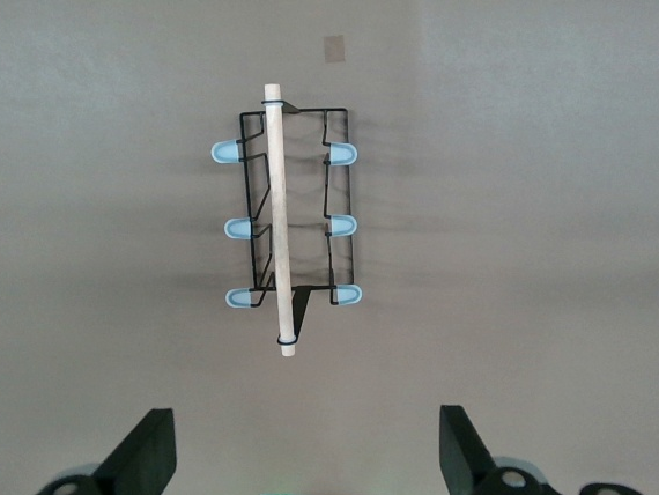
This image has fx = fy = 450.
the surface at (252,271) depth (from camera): 23.4 inches.
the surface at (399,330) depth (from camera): 23.9 inches.
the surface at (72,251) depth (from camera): 23.5 inches.
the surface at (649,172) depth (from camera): 21.4 inches.
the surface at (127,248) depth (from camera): 23.3 inches.
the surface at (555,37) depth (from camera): 20.1 inches.
